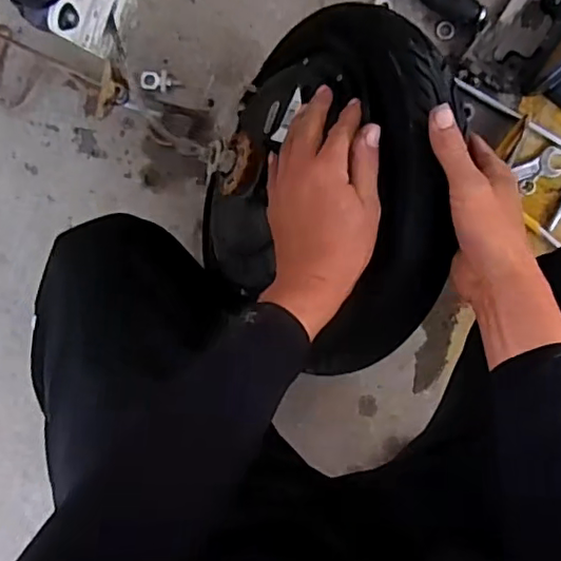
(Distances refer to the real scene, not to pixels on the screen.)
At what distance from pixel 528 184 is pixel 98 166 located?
52.0 cm

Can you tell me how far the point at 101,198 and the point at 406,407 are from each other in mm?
458

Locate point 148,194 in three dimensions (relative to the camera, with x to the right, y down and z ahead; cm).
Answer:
(-15.6, -10.5, 75.8)

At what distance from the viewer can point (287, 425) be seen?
30.53 inches

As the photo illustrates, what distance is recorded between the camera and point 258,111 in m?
0.567

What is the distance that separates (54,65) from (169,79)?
13.6cm

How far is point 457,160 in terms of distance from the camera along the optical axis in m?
0.407

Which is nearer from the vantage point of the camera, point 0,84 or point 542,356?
point 542,356

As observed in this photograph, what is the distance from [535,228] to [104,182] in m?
0.524

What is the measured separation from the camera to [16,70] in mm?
754

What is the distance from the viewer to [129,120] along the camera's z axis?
0.744 meters

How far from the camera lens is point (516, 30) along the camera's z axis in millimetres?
686

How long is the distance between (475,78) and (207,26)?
1.052 ft

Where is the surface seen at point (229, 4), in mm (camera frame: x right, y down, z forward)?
(-56, -325, 729)

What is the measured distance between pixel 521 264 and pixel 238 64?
1.531 feet

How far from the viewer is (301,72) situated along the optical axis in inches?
21.50

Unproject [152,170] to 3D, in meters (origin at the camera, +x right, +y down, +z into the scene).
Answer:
(-0.151, -0.133, 0.754)

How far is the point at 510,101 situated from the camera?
69.8 cm

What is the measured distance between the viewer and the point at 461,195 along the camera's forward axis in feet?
1.336
